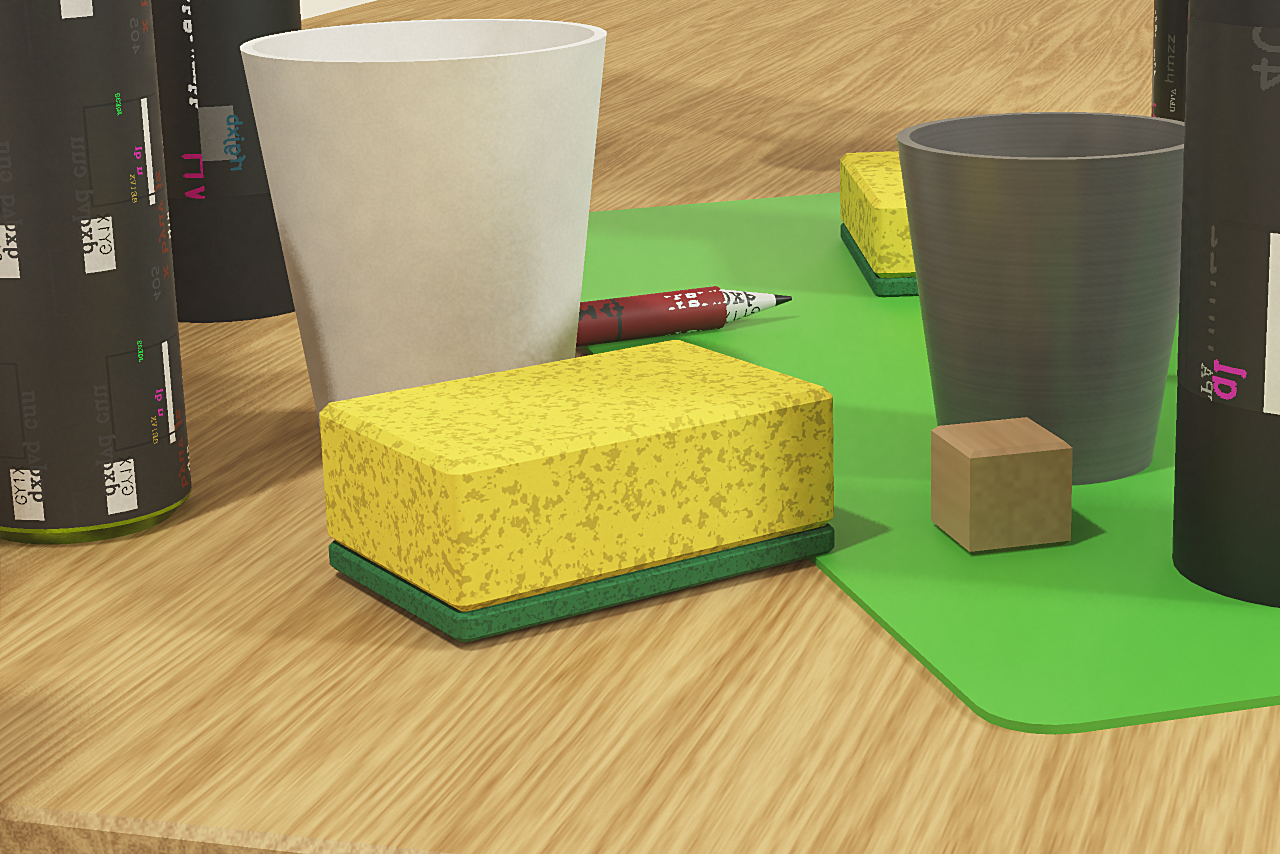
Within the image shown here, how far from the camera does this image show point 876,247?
0.764 metres

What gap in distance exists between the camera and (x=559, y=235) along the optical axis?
599mm

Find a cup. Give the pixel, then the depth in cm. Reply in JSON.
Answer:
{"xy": [1050, 273], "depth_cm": 54.8}

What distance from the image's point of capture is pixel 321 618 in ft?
1.647

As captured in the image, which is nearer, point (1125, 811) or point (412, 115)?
point (1125, 811)

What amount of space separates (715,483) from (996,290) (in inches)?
3.66

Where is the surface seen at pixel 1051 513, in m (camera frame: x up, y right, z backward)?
(-0.019, 0.089, -0.523)

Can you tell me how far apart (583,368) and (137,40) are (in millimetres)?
123

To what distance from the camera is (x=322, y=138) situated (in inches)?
22.74

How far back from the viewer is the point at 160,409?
0.558m

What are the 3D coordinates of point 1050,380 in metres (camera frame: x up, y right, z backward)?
(0.011, 0.095, -0.558)

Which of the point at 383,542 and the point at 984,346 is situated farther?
the point at 984,346

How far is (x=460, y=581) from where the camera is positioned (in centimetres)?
47.6

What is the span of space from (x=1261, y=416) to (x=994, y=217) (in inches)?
3.67

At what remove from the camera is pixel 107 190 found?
536mm

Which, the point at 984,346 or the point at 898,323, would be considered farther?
the point at 898,323

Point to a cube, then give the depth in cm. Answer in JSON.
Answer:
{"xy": [1001, 485], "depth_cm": 51.8}

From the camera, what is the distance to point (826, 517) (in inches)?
20.59

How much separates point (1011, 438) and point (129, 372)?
0.649 feet
